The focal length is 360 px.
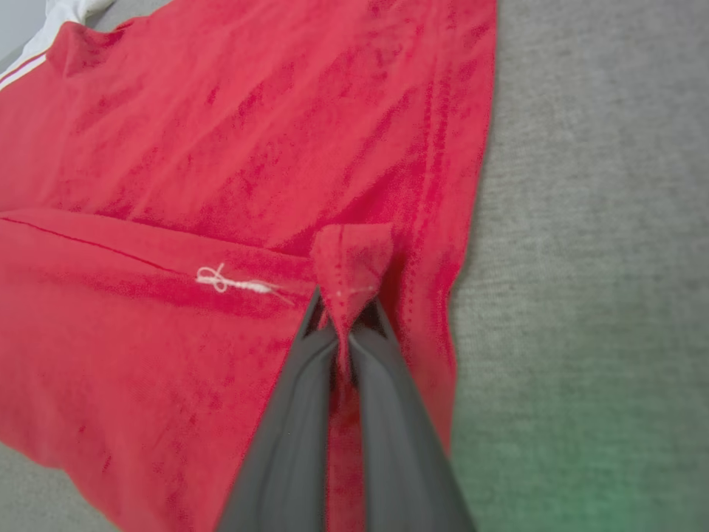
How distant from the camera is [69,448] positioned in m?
0.13

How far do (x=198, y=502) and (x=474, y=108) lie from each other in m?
0.14

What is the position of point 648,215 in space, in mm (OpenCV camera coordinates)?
(70, -12, 87)

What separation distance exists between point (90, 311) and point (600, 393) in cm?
17.2

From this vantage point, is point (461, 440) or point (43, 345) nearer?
point (461, 440)

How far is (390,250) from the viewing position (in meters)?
0.10

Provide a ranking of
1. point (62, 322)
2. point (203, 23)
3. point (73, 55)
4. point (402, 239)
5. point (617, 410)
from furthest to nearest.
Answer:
point (73, 55), point (203, 23), point (62, 322), point (402, 239), point (617, 410)

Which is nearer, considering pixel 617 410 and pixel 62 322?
pixel 617 410

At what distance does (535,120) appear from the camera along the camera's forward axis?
0.10m

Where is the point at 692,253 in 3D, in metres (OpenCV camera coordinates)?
(0.076, -0.003, 0.082)

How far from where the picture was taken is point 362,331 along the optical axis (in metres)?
0.08

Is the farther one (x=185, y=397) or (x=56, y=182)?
(x=56, y=182)

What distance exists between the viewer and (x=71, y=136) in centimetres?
18.3

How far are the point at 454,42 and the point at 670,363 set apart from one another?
10.8cm

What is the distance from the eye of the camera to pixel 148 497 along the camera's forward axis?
110 millimetres

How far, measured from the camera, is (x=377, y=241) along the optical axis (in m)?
0.09

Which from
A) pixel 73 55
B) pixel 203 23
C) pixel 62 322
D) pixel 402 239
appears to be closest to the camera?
pixel 402 239

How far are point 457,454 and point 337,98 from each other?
11.4cm

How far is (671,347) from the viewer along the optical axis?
8.0 centimetres

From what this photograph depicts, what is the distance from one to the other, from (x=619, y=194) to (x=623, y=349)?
0.04 m

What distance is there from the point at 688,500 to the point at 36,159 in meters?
0.31

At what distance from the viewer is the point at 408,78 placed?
11.9cm

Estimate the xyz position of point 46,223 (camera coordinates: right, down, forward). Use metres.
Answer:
(-0.142, -0.020, 0.157)
